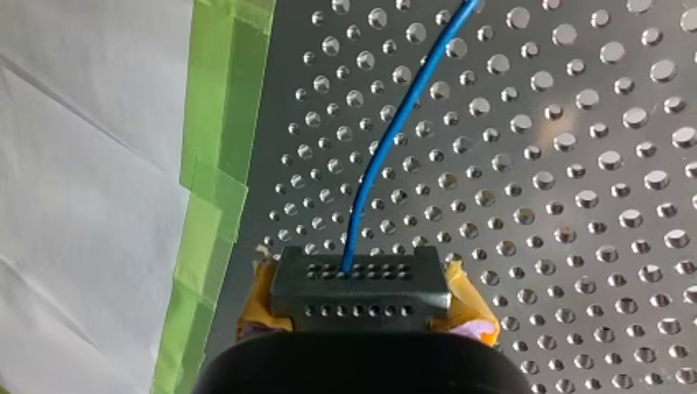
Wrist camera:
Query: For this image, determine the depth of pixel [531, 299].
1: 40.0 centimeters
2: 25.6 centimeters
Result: 2: 25.6 centimeters
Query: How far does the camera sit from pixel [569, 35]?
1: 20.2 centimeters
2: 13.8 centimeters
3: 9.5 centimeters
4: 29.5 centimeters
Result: 1: 20.2 centimeters
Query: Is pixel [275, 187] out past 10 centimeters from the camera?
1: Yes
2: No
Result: 1: Yes
